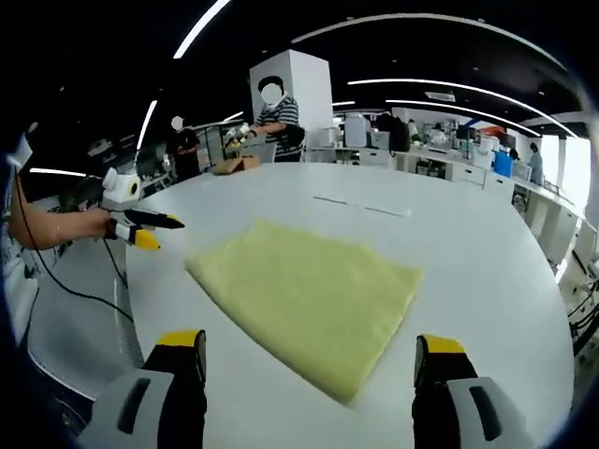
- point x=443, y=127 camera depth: 384.2cm.
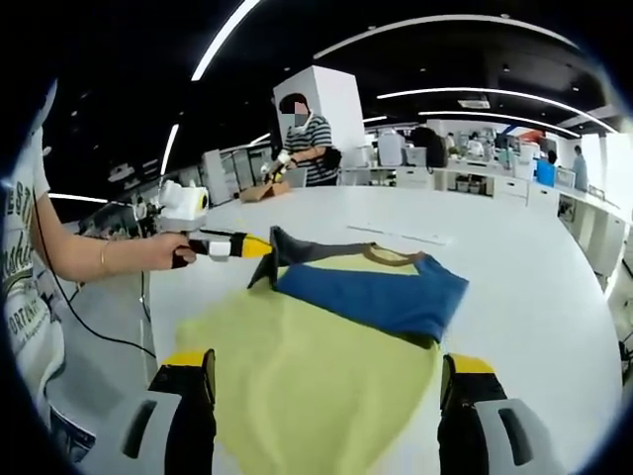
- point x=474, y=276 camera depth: 30.1cm.
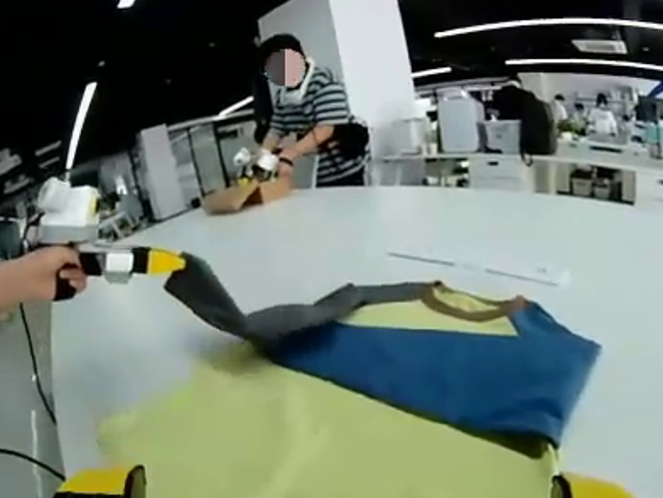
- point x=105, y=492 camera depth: 7.0cm.
